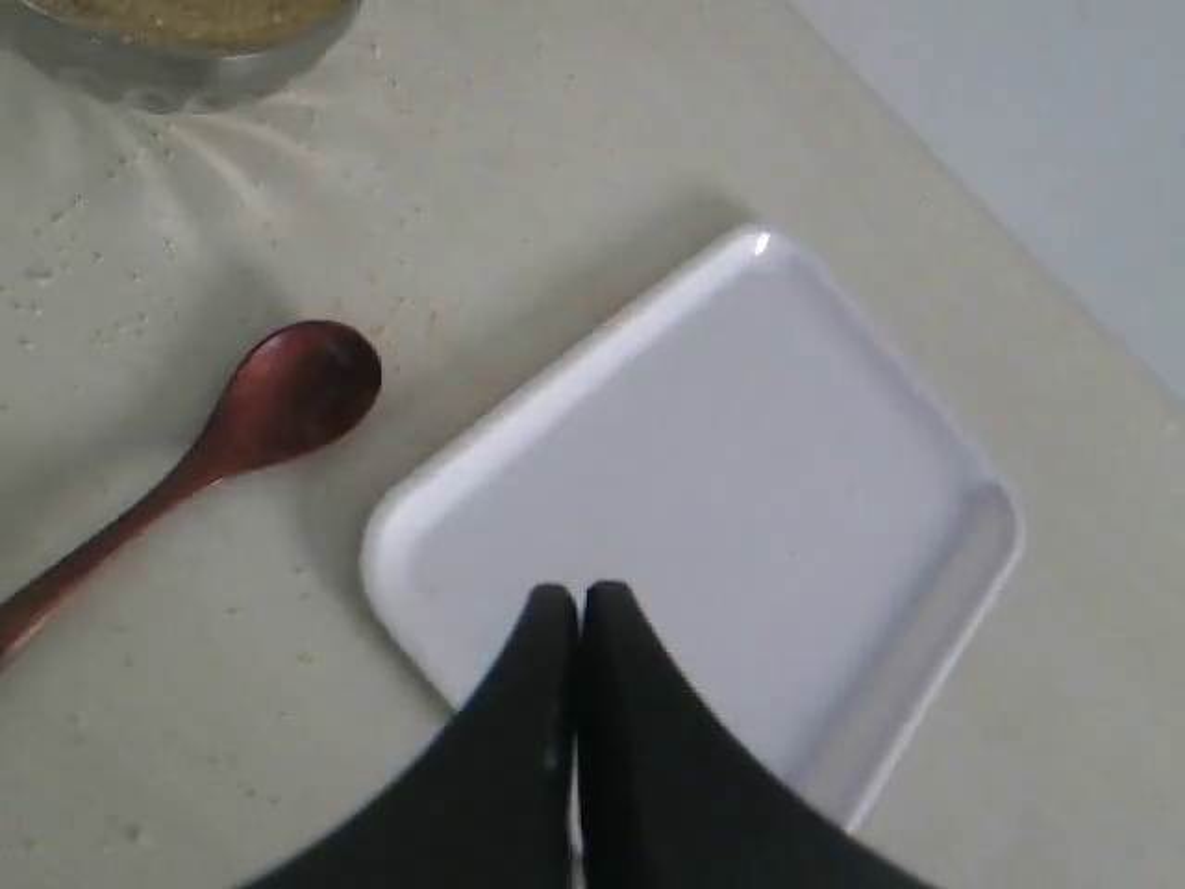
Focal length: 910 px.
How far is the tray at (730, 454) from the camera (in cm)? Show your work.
True span: about 19.9 cm
Edges: (543, 376), (884, 776)
Span in pixels = sqrt((884 - 543)^2 + (776 - 376)^2) = 526 px
Distance = focal length * true span / span in pixels = 910 * 19.9 / 526 = 34.4 cm
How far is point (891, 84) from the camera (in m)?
0.50
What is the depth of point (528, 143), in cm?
39.4
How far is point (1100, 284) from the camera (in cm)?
50.2
